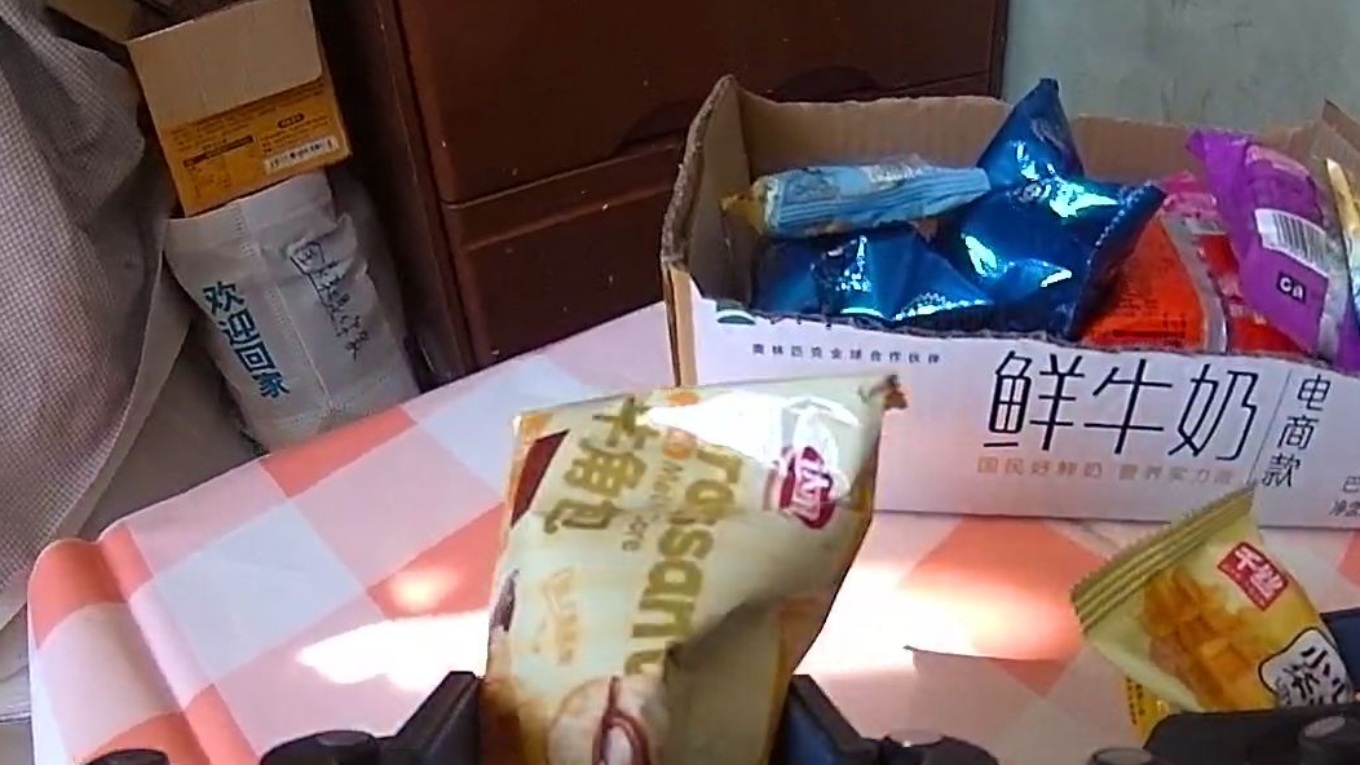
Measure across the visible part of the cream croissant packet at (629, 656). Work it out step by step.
Real span ≈ 4.4 cm
Edge pixels: (487, 638), (791, 677)
Span in pixels = sqrt((791 - 487)^2 + (677 - 638)^2) = 306 px
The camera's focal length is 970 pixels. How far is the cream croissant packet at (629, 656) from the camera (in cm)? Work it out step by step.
Depth = focal length * real span / span in pixels = 970 * 4.4 / 306 = 13.9 cm
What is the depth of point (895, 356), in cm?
25.0
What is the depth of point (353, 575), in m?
0.29
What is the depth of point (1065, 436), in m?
0.26
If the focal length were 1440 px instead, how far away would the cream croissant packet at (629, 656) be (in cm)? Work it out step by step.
Depth = focal length * real span / span in pixels = 1440 * 4.4 / 306 = 20.7 cm
